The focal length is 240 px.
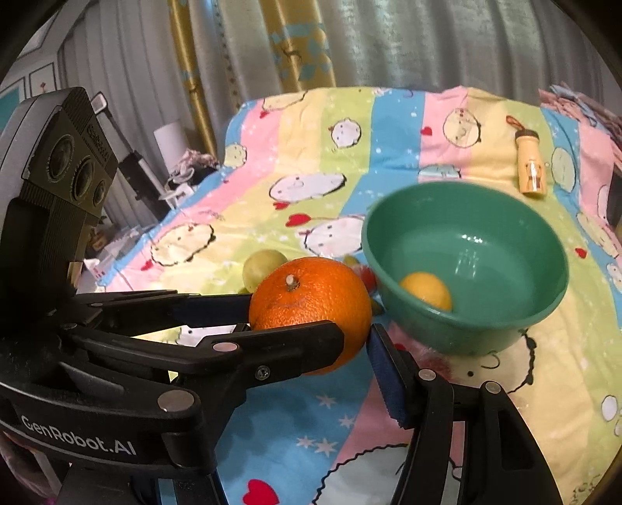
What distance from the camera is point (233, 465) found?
0.130 metres

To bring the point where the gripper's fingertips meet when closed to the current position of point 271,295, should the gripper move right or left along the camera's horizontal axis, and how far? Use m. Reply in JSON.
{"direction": "left", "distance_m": 0.019}

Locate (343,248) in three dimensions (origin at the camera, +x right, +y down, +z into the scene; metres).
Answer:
(0.046, -0.023, 0.312)

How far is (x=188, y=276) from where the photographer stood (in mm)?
334

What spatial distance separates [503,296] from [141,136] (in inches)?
71.23

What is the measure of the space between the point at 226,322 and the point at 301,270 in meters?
0.058

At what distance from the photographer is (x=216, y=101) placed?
856mm

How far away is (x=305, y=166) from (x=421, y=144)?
11.46 inches

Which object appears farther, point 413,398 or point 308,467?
point 308,467

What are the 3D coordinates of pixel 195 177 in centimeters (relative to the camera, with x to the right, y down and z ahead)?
(-38.4, -29.9, 71.1)

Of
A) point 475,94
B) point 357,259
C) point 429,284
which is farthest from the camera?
point 475,94

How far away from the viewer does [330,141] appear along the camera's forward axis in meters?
0.531

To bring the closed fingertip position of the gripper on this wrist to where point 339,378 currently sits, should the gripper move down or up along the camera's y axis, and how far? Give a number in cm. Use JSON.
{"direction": "down", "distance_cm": 5.6}

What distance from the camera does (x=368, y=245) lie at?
19.1cm

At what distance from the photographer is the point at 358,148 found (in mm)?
514

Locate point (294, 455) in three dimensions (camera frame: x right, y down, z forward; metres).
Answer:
(-0.010, 0.138, 0.134)

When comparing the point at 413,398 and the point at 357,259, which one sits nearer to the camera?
the point at 413,398

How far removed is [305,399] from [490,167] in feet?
1.854

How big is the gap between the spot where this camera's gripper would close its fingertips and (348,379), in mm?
81

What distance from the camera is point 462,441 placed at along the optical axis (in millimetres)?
110

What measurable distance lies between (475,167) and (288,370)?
565mm

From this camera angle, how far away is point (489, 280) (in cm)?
21.6

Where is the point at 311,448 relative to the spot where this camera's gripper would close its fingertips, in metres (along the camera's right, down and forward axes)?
(0.001, 0.096, 0.008)

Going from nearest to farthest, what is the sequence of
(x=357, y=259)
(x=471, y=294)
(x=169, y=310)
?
1. (x=169, y=310)
2. (x=471, y=294)
3. (x=357, y=259)

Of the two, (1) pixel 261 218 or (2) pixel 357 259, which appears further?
(1) pixel 261 218

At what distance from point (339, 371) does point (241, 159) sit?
0.644 m

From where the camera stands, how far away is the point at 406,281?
0.196 meters
